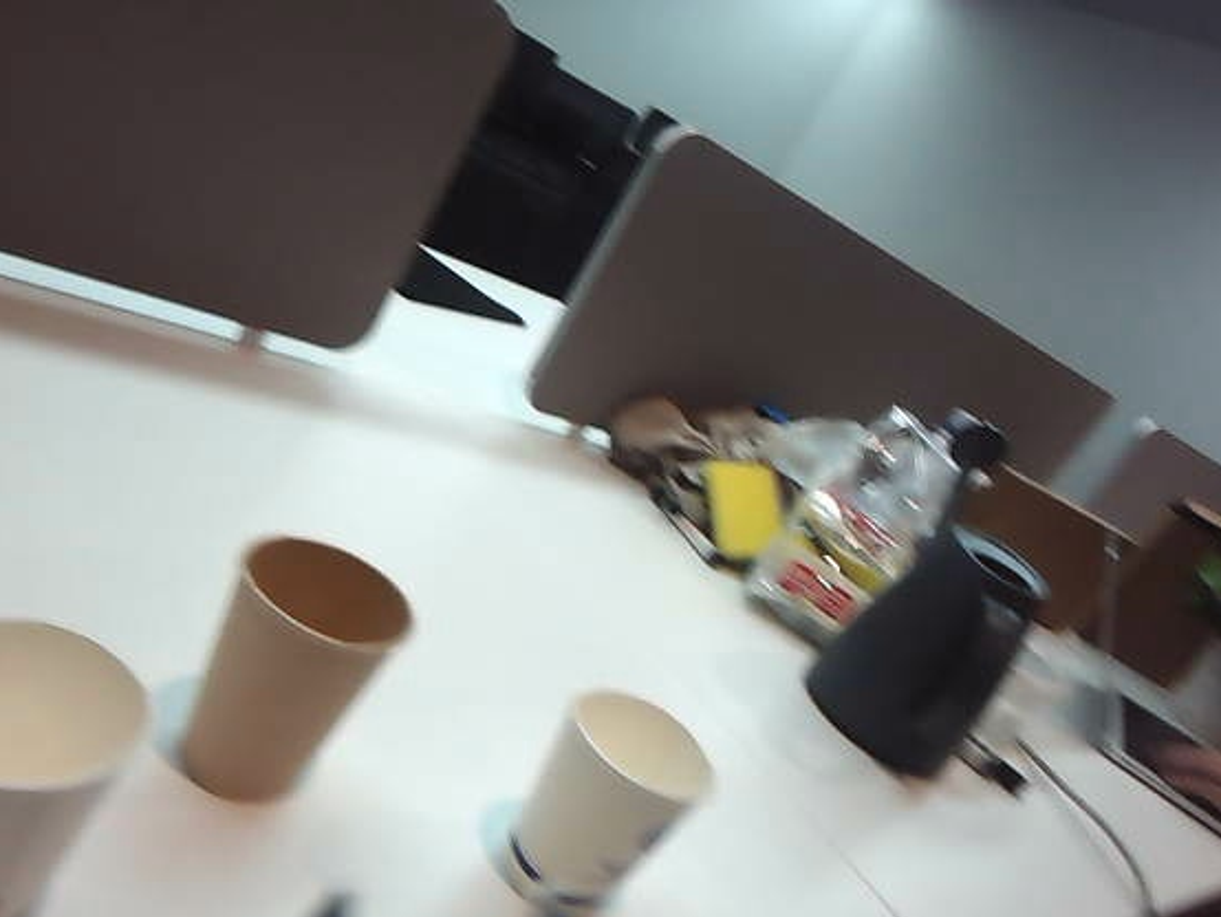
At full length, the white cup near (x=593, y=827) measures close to 10 centimetres.
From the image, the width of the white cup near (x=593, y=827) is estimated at 6 centimetres.
